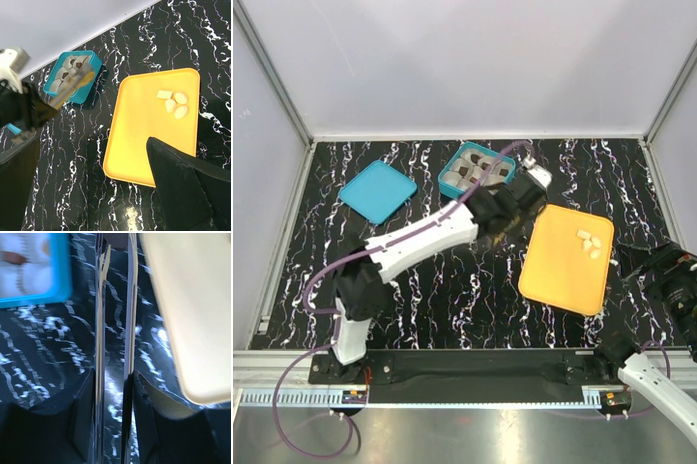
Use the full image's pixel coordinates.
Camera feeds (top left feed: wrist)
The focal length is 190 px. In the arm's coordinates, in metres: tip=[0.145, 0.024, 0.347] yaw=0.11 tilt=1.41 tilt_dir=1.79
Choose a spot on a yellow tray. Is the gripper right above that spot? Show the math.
Yellow tray: pixel (141, 135)
Going straight down, the gripper lands at: (181, 190)
Error right in the picture ≈ -0.070 m
Error up in the picture ≈ 0.143 m
Picture right, in the arm's axes = (cos(yaw), sin(yaw)) = (cos(0.11), sin(0.11)) = (0.994, 0.110)
Picture up, in the arm's axes = (-sin(yaw), cos(yaw)) = (-0.110, 0.994)
Move = error right × picture right + error up × picture up = -0.070 × (0.994, 0.110) + 0.143 × (-0.110, 0.994) = (-0.085, 0.134) m
Target = tip + move = (0.145, 0.024) + (-0.085, 0.134) = (0.060, 0.158) m
Distance to move = √((-0.085)² + 0.134²) = 0.159 m
Lined up (within 0.02 m)? 0.159 ≥ 0.02, so no
